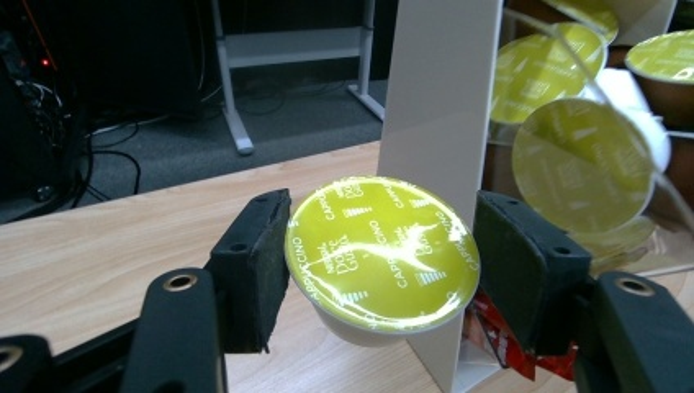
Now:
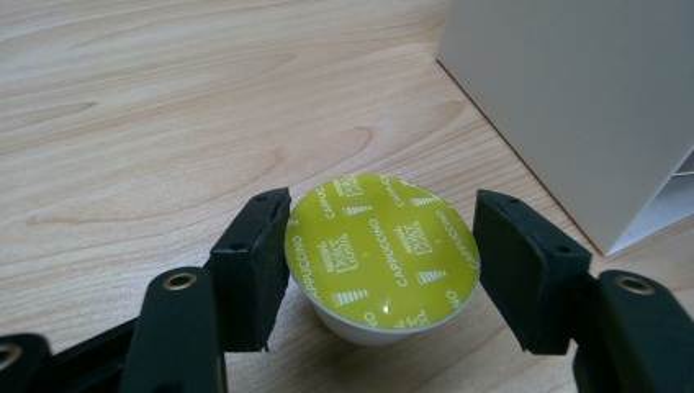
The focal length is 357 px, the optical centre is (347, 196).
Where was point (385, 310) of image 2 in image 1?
moved
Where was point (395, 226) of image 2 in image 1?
moved
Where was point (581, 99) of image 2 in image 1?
hidden
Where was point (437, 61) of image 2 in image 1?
hidden
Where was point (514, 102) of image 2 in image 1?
hidden
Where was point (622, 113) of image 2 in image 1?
[435, 333]
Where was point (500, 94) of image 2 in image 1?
hidden
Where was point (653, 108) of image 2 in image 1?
[442, 334]
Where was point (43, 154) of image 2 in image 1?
hidden
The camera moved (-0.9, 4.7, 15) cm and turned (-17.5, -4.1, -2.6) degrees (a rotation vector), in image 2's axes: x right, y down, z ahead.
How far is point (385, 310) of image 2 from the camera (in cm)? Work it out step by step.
Match in image 1: it moved, so can't triangulate
Depth by eye ≈ 7.6 cm
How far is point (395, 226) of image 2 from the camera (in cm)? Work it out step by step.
Match in image 1: it moved, so can't triangulate
Depth by eye ≈ 9.2 cm
